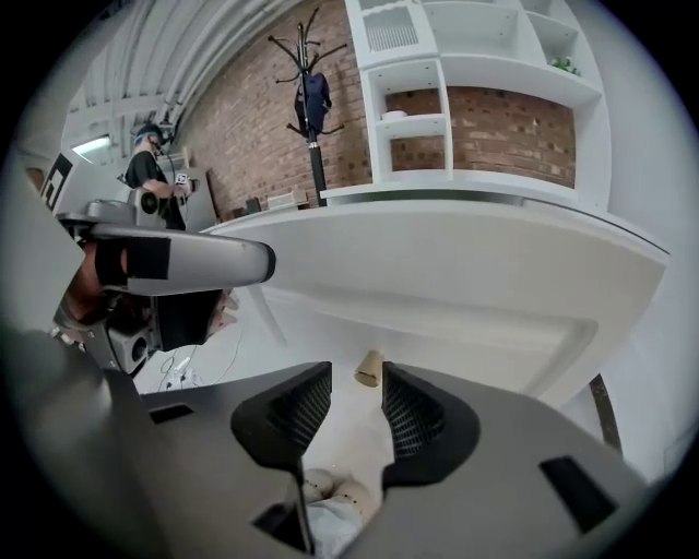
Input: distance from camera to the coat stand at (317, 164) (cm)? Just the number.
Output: 65.2
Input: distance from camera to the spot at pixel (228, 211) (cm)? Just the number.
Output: 163.8
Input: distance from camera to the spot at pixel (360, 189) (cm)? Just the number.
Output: 30.7
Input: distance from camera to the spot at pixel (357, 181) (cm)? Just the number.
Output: 93.2
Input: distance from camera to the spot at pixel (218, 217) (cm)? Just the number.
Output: 179.5
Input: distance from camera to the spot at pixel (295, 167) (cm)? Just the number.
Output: 105.2
